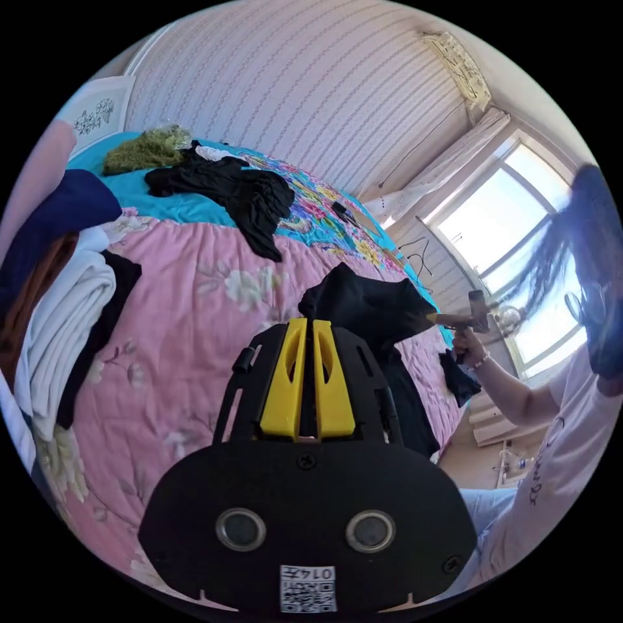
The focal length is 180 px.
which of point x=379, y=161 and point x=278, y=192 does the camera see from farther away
Point x=379, y=161 is farther.
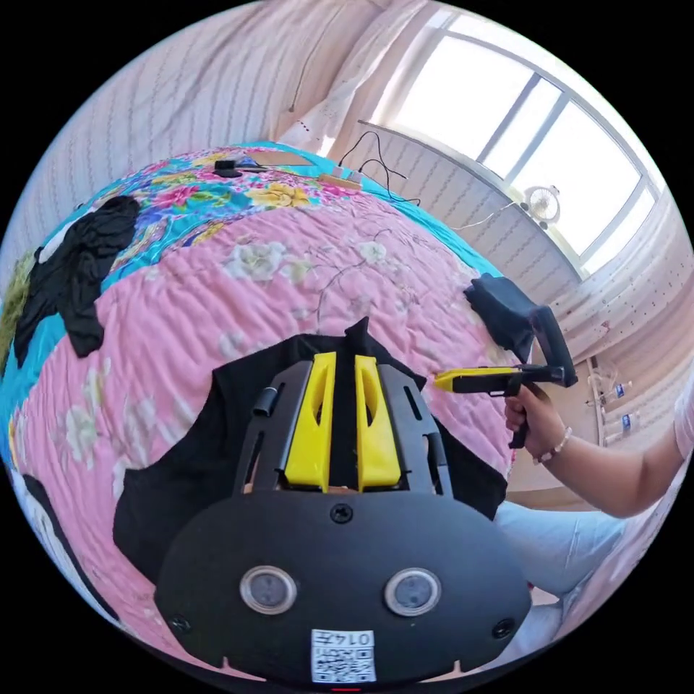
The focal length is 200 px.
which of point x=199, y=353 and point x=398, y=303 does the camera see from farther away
Point x=398, y=303 is farther.
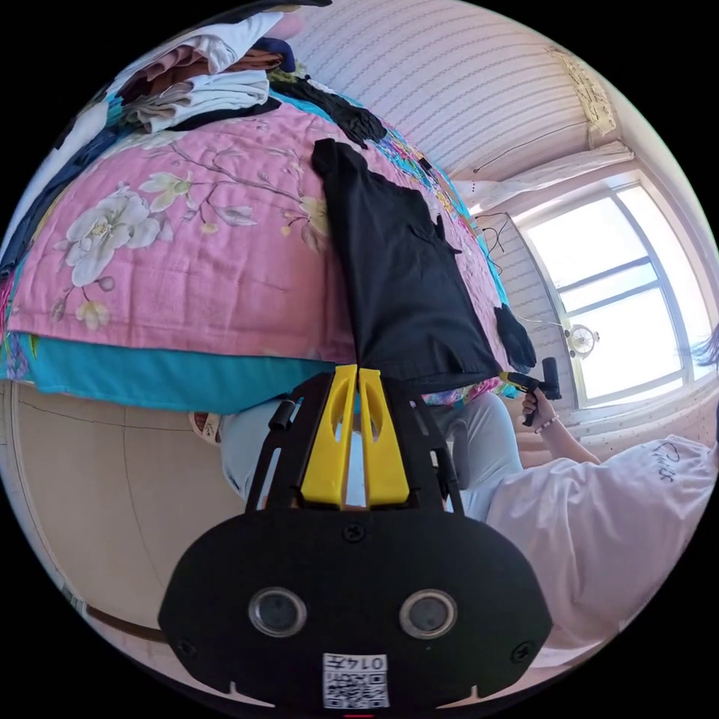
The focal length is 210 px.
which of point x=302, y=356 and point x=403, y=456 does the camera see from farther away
Point x=302, y=356 is farther.
